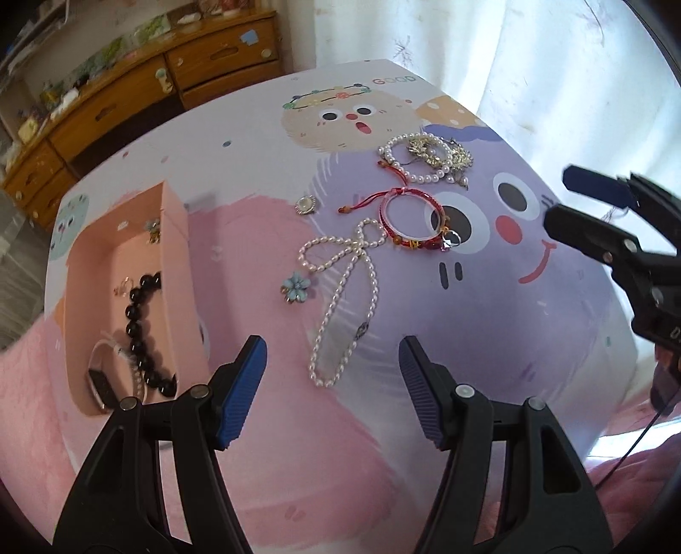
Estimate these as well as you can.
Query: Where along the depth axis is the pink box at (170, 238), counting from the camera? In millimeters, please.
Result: Approximately 168 millimeters.
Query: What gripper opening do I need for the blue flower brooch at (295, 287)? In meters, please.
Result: Approximately 0.020 meters.
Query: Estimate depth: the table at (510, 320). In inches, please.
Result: Approximately 7.0 inches.
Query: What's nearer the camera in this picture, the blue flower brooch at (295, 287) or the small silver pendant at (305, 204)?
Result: The blue flower brooch.
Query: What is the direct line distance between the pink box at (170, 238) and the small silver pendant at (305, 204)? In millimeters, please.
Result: Approximately 116 millimeters.
